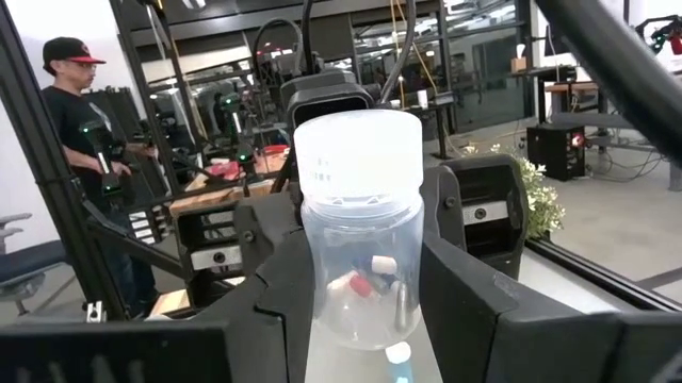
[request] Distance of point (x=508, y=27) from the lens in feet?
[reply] 15 feet
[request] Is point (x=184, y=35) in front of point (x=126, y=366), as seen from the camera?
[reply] No
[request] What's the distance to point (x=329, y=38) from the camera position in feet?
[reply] 14 feet
